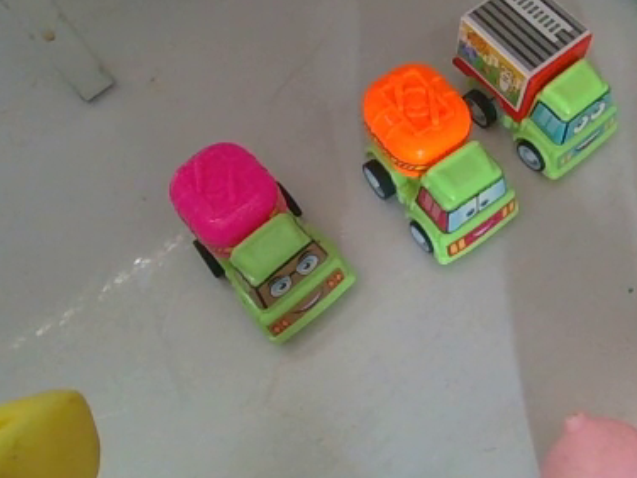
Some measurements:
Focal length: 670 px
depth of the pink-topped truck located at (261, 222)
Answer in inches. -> 7.0 inches
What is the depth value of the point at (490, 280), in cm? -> 19.3 centimetres
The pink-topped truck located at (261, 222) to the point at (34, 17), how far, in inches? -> 3.6 inches
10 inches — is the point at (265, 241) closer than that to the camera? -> yes
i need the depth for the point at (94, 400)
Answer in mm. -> 197 millimetres
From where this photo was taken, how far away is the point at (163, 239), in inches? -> 8.4 inches
